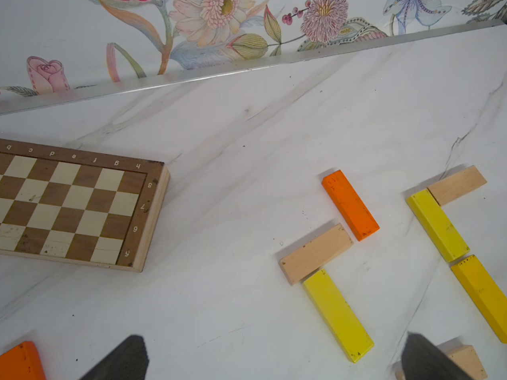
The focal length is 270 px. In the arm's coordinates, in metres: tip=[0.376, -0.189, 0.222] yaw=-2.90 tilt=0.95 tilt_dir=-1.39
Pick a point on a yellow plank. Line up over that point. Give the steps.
Yellow plank: pixel (344, 325)
Going straight down, the gripper lands at: (258, 348)
Error right in the picture ~ 0.089 m
Error up in the picture ~ 0.019 m
Picture right, in the arm's axes = (cos(yaw), sin(yaw)) = (cos(-2.90), sin(-2.90)) = (-0.971, -0.239)
Picture up, in the arm's axes = (-sin(yaw), cos(yaw)) = (0.239, -0.971)
Move = error right * picture right + error up * picture up = 0.089 * (-0.971, -0.239) + 0.019 * (0.239, -0.971) = (-0.082, -0.040) m
Goal = tip + move = (0.376, -0.189) + (-0.082, -0.040) = (0.294, -0.229) m
Length of the move = sqrt((-0.082)**2 + (-0.040)**2) = 0.091 m
Already lined up (within 0.02 m)? 0.091 >= 0.02, so no
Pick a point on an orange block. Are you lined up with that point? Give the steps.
Orange block: pixel (17, 369)
Going straight down, the gripper lands at: (258, 348)
Error right in the picture ~ -0.220 m
Error up in the picture ~ -0.015 m
Picture right, in the arm's axes = (cos(yaw), sin(yaw)) = (cos(-2.90), sin(-2.90)) = (-0.971, -0.239)
Picture up, in the arm's axes = (-sin(yaw), cos(yaw)) = (0.239, -0.971)
Move = error right * picture right + error up * picture up = -0.220 * (-0.971, -0.239) + (-0.015) * (0.239, -0.971) = (0.210, 0.067) m
Goal = tip + move = (0.376, -0.189) + (0.210, 0.067) = (0.586, -0.122) m
Length of the move = sqrt(0.210**2 + 0.067**2) = 0.220 m
Lined up (within 0.02 m)? 0.220 >= 0.02, so no
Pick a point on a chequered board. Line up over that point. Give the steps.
Chequered board: pixel (12, 197)
Going straight down, the gripper lands at: (258, 348)
Error right in the picture ~ -0.273 m
Error up in the picture ~ 0.137 m
Picture right, in the arm's axes = (cos(yaw), sin(yaw)) = (cos(-2.90), sin(-2.90)) = (-0.971, -0.239)
Picture up, in the arm's axes = (-sin(yaw), cos(yaw)) = (0.239, -0.971)
Move = error right * picture right + error up * picture up = -0.273 * (-0.971, -0.239) + 0.137 * (0.239, -0.971) = (0.298, -0.068) m
Goal = tip + move = (0.376, -0.189) + (0.298, -0.068) = (0.674, -0.257) m
Length of the move = sqrt(0.298**2 + (-0.068)**2) = 0.306 m
Already lined up (within 0.02 m)? 0.306 >= 0.02, so no
